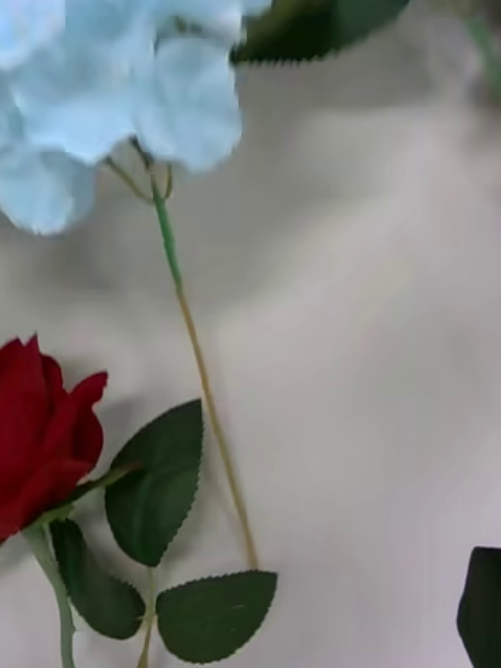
What is the distance between the camera and pixel (x=314, y=174) in mm? Number only.
Answer: 286
What is the distance between the camera and pixel (x=466, y=429) in mm? Number only.
Answer: 308
What is the distance between the camera and pixel (x=494, y=58) in mm? Number only.
Answer: 327
What is the distance between the camera and pixel (x=276, y=363) in mm? Number only.
Answer: 275
What is the distance between the camera and pixel (x=77, y=431) in mm? Number only.
Answer: 210
What is the distance between the camera and pixel (x=278, y=522) in mm? Number only.
Answer: 273
